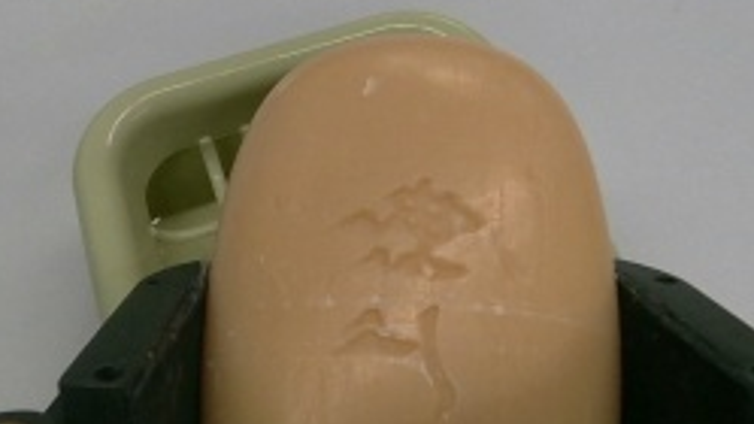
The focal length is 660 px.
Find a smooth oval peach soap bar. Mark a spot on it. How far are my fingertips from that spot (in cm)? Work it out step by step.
Where the fingertips would meet: at (389, 313), depth ≈ 11.4 cm
Smooth oval peach soap bar: at (410, 343), depth ≈ 7.4 cm
Ahead = object depth - fingertip depth = 7.4 - 11.4 = -4.0 cm
Right of the fingertips ≈ -0.1 cm
Down from the fingertips ≈ 0.1 cm
Distance = √(ahead² + right² + down²) = √((-4.0)² + (-0.1)² + 0.1²) = 4.0 cm
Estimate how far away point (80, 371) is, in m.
0.069
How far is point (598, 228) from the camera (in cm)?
8.5
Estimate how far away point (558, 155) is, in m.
0.085
